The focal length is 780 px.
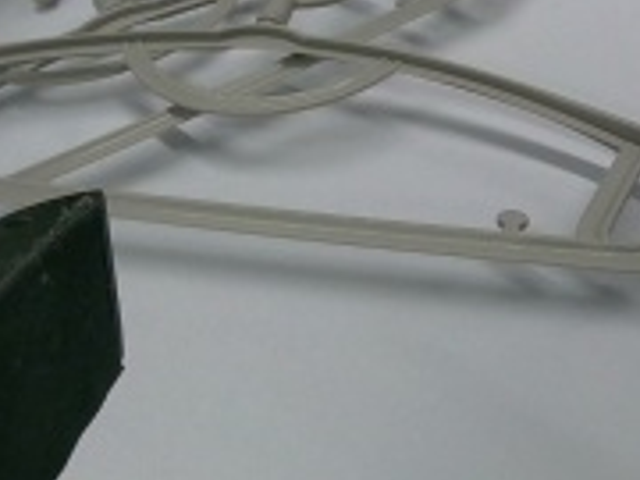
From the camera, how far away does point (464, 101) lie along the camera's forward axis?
0.316 metres

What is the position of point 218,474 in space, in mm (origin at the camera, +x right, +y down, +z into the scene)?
(-27, 64, 225)

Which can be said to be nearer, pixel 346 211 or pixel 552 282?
pixel 552 282

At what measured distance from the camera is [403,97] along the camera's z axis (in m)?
0.324

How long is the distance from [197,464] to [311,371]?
4.1 cm

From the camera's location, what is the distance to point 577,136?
0.291m

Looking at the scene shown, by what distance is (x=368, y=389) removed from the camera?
0.767ft

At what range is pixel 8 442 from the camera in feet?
0.250

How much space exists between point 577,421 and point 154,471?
0.119 meters

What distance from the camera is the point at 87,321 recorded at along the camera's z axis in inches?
3.47

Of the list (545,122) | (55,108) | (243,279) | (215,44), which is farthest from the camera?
(55,108)

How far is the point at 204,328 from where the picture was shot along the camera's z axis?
26.0 centimetres

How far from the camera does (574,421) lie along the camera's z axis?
0.215 metres

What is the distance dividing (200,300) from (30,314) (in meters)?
0.191

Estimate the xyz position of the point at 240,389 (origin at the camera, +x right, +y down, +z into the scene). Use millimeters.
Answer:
(-23, 44, 242)

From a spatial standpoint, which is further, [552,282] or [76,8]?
[76,8]

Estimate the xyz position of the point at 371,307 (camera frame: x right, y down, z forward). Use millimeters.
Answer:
(18, 22, 254)

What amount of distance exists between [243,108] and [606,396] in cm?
17.4

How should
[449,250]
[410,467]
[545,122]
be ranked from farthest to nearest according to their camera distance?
[545,122]
[449,250]
[410,467]

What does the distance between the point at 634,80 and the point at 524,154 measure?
0.217 ft

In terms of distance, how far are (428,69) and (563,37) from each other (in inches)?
3.16

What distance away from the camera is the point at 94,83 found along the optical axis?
367mm

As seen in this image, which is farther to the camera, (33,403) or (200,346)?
(200,346)
